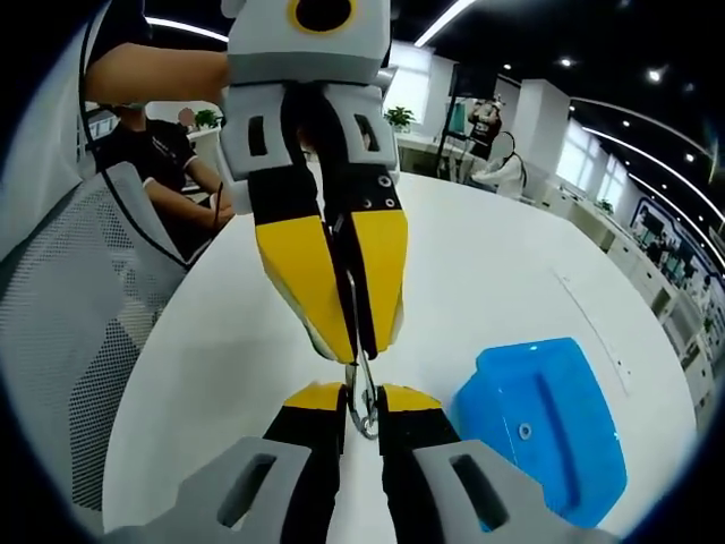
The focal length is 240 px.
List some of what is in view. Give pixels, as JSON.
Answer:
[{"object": "tweezers", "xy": [360, 380]}]

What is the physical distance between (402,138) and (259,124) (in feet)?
7.394

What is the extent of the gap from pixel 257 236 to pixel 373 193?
0.142 ft

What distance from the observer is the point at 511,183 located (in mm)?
1720

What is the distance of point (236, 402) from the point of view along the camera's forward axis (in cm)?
13.4

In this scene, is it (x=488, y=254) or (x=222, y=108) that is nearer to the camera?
(x=222, y=108)

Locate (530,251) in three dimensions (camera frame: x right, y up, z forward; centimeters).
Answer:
(33.7, 5.4, 40.2)

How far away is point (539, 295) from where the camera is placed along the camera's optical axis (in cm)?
28.7

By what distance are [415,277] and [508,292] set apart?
134 millimetres

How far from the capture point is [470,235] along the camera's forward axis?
398mm

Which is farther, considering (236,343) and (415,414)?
(236,343)

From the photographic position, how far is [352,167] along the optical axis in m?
0.084

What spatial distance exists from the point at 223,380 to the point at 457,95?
2101 mm

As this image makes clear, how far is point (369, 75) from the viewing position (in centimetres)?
9.0

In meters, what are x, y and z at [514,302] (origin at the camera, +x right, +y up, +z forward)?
(0.194, -0.032, 0.266)

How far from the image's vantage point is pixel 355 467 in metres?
0.115

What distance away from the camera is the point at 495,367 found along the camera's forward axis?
142 mm

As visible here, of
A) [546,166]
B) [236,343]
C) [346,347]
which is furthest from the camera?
[546,166]
